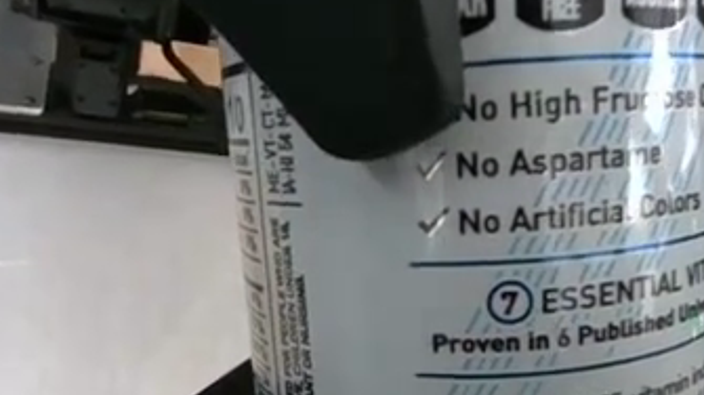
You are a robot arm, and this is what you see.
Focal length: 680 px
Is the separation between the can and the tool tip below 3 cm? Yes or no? no
